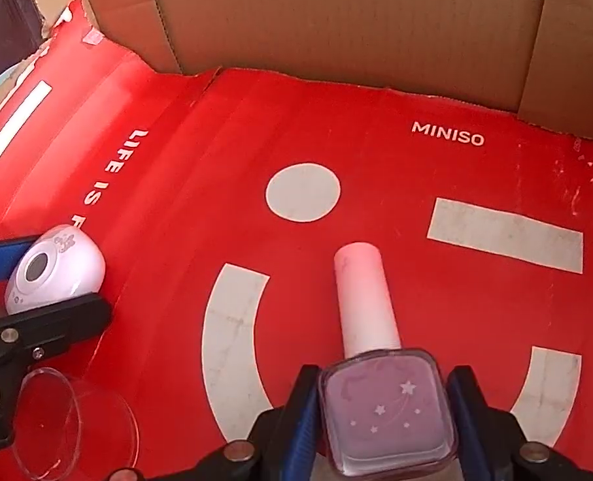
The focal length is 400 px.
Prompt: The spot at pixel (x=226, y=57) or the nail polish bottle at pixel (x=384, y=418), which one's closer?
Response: the nail polish bottle at pixel (x=384, y=418)

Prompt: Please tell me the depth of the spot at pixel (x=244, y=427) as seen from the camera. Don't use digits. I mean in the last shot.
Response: twelve centimetres

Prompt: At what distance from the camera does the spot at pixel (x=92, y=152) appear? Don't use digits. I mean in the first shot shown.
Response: twenty-two centimetres

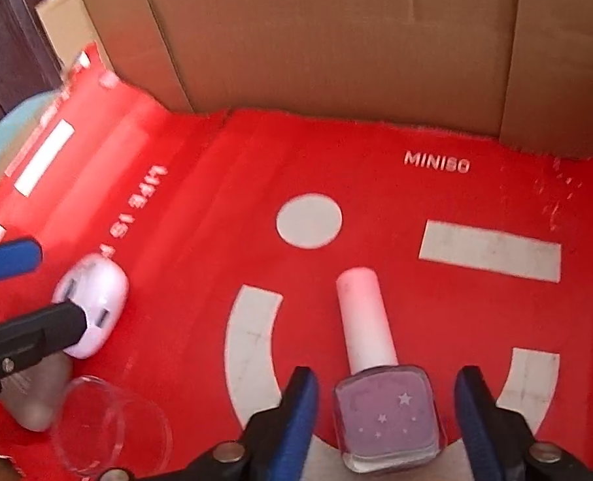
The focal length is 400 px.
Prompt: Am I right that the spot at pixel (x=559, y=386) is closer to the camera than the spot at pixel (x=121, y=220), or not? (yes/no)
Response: yes

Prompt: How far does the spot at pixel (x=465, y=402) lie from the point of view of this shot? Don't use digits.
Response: nine centimetres

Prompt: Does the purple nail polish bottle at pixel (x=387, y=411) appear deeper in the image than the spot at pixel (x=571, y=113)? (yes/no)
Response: no

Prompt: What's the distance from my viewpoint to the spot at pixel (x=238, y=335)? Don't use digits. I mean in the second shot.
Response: seventeen centimetres

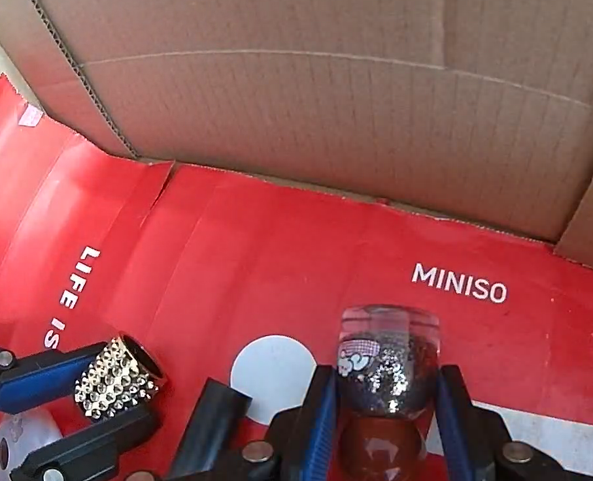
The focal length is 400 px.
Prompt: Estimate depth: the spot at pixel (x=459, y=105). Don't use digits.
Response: ten centimetres

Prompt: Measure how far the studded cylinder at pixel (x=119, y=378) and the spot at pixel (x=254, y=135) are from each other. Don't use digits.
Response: ten centimetres

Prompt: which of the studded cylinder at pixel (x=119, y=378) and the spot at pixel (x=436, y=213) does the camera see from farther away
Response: the spot at pixel (x=436, y=213)

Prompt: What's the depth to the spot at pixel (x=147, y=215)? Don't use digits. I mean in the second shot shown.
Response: twenty-three centimetres

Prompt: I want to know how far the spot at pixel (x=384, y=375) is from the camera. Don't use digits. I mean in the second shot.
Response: twelve centimetres

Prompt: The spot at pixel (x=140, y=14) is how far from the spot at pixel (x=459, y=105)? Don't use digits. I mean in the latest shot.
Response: eleven centimetres

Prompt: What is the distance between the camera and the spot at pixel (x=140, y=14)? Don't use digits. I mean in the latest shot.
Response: twelve centimetres

